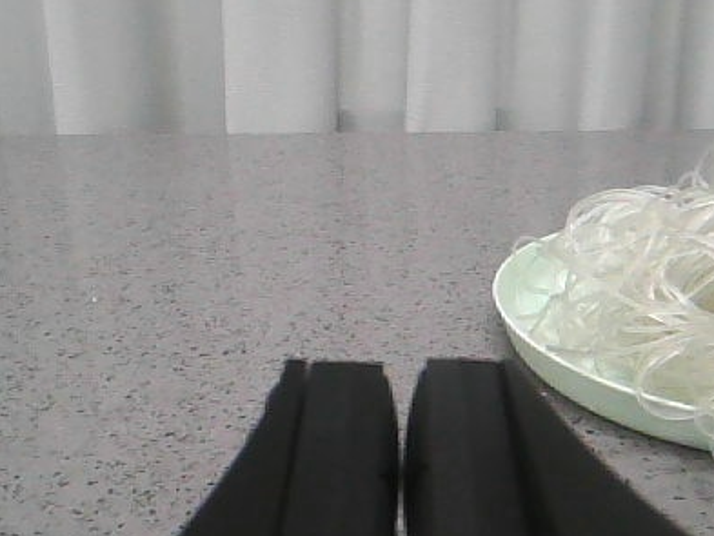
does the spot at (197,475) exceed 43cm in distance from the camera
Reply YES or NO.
NO
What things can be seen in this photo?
A pale green plate holding a pile of thin translucent strands, a speckled grey surface, a whitish curtain-like backdrop and two dark gripper fingers.
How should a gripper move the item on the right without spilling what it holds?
Grip it gently by the rim and keep it level while moving it slowly.
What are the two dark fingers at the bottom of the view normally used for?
They are used for grasping and holding objects.
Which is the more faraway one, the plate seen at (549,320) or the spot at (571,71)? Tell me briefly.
The spot at (571,71), by depth.
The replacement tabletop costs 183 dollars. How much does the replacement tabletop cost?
The replacement tabletop costs 183 dollars.
